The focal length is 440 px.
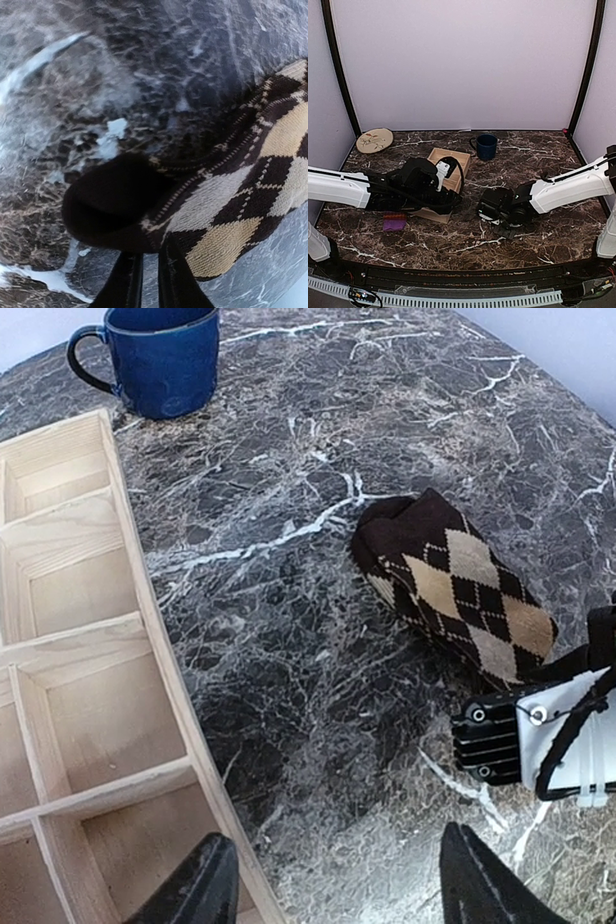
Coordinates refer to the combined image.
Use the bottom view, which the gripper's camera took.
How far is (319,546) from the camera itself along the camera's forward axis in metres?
0.28

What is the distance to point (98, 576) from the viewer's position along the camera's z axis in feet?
0.82

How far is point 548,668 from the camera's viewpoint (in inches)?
7.84

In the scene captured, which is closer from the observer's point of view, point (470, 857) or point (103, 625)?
point (470, 857)

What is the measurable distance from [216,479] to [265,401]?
0.10 m

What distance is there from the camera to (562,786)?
0.443 feet

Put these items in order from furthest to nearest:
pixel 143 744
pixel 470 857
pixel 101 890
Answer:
pixel 143 744 > pixel 101 890 > pixel 470 857

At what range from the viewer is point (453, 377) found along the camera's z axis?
0.40 meters

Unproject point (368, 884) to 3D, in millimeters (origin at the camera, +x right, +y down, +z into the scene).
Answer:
(30, 136, 194)

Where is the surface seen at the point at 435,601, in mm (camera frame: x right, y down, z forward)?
(75, -9, 252)

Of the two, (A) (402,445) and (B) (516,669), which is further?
(A) (402,445)

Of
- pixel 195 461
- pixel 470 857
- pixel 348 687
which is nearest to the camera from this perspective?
pixel 470 857

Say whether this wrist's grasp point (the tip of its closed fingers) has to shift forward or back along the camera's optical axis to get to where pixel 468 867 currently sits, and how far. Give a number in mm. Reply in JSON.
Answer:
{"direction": "back", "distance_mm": 22}

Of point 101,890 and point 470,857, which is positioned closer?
point 470,857

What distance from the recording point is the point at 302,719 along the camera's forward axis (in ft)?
0.76

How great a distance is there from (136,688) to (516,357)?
57.5 centimetres

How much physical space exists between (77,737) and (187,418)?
25.4 cm

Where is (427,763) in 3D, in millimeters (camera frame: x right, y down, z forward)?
(64, 81, 225)

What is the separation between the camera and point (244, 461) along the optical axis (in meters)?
0.31

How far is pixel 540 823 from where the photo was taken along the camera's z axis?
0.21 metres

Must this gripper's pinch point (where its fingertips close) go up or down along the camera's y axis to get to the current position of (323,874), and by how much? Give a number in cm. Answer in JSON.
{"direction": "down", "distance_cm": 7.7}

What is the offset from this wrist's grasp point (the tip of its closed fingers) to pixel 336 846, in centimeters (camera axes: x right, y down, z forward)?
(0.7, 6.4, 11.2)

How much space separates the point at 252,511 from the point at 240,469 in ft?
0.14

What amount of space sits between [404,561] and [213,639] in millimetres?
120

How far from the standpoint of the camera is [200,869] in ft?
0.23

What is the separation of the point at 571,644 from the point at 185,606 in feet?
0.85

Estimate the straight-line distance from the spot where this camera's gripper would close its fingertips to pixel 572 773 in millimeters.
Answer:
100
